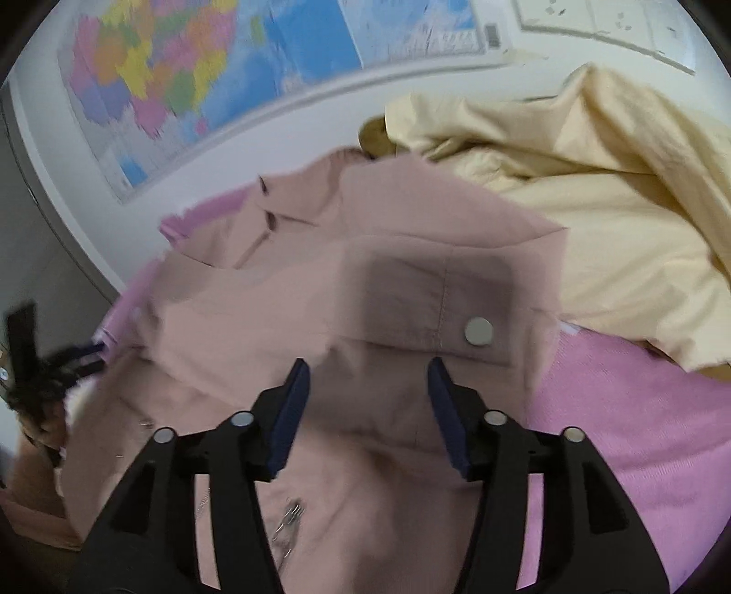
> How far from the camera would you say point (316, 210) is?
The distance from the camera to point (316, 210) comes out to 0.312 m.
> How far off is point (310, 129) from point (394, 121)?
Point (394, 121) and point (310, 129) sit about 0.178 m from each other.
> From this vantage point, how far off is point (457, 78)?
The distance between the lens and point (457, 78) is 0.214 m.
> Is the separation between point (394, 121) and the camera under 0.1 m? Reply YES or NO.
NO
